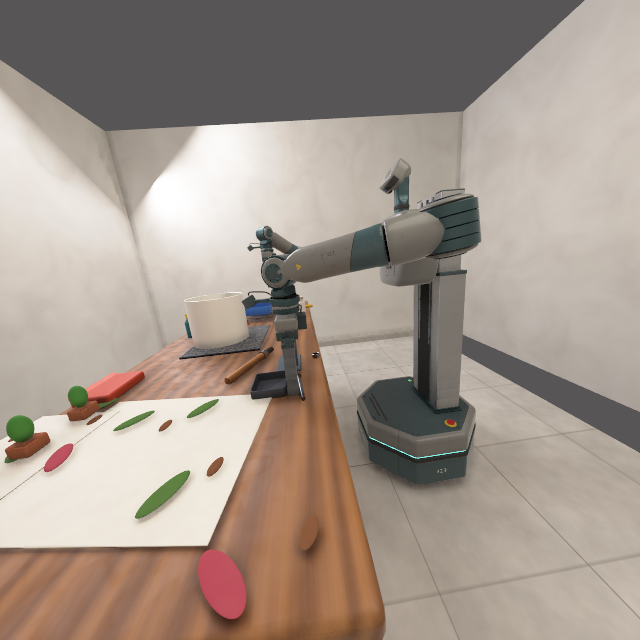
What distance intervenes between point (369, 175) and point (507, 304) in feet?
6.202

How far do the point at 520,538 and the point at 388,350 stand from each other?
5.967 feet

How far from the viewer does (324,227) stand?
8.605ft

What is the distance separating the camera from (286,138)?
2.390 m

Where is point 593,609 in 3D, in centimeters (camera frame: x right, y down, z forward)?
(77.8, 82.3, 67.2)

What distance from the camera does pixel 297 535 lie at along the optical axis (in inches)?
10.21

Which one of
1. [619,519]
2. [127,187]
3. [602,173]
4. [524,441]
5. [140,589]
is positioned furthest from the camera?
[127,187]

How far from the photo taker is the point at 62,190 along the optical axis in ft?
5.768

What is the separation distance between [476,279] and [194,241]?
3064 mm

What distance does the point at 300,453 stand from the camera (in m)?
0.370

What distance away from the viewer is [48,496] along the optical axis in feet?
1.089

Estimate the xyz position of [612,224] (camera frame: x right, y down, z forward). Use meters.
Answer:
(1.751, -0.572, 1.415)

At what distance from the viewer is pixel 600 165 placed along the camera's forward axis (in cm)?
143.9

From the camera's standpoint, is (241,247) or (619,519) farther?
(241,247)

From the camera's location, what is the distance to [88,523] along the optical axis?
0.290 m

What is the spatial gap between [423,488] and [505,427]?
0.693m

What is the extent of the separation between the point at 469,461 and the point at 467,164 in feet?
9.265

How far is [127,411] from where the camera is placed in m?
0.526

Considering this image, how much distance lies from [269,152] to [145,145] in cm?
118.7

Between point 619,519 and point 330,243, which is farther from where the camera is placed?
point 619,519

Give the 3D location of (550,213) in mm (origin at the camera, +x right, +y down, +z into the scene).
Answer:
(1705, -788, 1748)

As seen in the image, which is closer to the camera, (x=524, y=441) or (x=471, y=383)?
(x=524, y=441)

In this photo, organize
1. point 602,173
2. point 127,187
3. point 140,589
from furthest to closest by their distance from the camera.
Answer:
point 127,187, point 602,173, point 140,589
